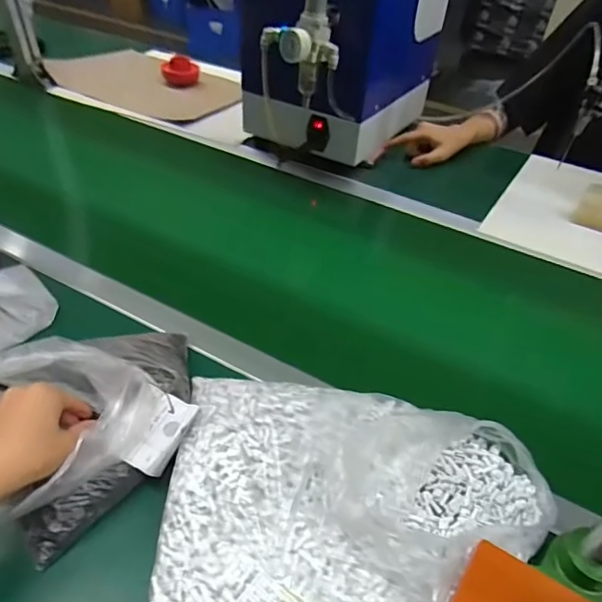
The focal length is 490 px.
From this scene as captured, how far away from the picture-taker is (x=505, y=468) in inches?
18.25

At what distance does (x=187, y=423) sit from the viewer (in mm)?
442

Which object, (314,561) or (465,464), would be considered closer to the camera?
(314,561)

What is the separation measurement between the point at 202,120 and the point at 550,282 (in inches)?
30.72

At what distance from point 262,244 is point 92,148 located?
0.481 m

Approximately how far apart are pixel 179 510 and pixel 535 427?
91.0cm

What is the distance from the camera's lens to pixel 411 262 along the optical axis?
121.9 cm

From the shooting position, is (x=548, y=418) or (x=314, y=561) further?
(x=548, y=418)

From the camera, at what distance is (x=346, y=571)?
363 millimetres

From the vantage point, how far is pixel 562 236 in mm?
824

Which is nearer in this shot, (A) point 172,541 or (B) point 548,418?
(A) point 172,541

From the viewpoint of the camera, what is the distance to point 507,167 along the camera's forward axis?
1.088 metres

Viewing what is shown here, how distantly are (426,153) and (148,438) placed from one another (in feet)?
2.650

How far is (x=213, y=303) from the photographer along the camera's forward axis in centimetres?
130.3

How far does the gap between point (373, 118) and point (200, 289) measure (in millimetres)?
621

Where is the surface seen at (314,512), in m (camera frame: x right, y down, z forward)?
(0.012, 0.183, 0.402)

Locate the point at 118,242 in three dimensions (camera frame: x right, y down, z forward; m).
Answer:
(-0.497, -0.153, 1.375)

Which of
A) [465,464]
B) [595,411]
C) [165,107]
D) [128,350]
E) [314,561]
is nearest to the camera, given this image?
[314,561]

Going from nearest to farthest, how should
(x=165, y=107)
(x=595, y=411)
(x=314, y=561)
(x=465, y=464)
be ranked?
(x=314, y=561) < (x=465, y=464) < (x=595, y=411) < (x=165, y=107)

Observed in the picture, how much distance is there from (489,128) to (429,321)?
0.433 meters

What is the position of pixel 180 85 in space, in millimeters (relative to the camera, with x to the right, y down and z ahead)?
(-277, -486, 1222)

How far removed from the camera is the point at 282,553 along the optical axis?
37.3cm

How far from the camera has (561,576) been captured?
372 millimetres
